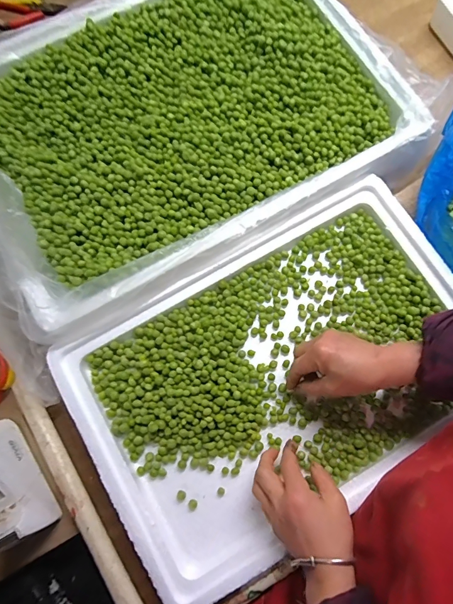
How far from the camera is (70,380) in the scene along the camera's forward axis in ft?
1.572

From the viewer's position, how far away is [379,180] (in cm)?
52.8

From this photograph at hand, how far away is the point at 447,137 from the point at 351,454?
0.433m

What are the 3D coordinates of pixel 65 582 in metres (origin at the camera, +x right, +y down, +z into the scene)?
(-0.215, 0.378, 0.475)

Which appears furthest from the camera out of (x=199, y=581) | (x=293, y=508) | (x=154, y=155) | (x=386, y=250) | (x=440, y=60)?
(x=440, y=60)

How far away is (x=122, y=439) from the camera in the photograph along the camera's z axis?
46.3 cm

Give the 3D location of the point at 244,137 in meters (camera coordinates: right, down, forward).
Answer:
(0.030, -0.231, 0.574)

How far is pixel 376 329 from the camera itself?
0.476 metres

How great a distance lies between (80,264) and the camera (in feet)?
1.704

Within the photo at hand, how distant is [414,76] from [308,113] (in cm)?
15.2

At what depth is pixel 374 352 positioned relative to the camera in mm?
387

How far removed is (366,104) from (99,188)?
1.329 ft

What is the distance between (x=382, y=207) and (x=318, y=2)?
35.8 centimetres

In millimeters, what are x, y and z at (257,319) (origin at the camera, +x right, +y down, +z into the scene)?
(44, 28, 502)

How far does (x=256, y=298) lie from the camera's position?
1.680ft

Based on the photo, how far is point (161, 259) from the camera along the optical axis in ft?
1.628

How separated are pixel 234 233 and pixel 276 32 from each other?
0.343 metres

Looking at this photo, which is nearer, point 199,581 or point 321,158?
point 199,581

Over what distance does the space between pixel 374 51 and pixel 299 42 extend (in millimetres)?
112

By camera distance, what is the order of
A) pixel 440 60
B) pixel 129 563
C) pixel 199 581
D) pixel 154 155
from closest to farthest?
1. pixel 199 581
2. pixel 129 563
3. pixel 154 155
4. pixel 440 60

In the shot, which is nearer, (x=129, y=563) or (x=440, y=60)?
(x=129, y=563)

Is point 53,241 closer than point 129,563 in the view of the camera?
No

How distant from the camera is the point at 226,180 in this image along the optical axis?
1.810 feet
